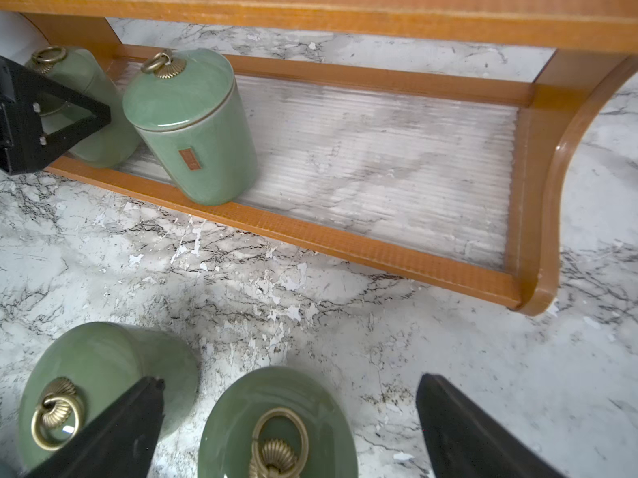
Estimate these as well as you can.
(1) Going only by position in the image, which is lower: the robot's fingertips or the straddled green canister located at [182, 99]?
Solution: the robot's fingertips
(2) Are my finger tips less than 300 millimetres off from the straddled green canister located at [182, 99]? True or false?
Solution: true
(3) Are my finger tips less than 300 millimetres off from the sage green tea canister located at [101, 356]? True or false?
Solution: true
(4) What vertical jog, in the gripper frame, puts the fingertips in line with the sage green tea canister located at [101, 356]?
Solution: down by 33 millimetres
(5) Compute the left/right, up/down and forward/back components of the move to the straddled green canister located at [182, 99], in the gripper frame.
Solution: left by 69 millimetres, up by 84 millimetres, forward by 127 millimetres
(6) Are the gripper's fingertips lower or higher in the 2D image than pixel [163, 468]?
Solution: higher
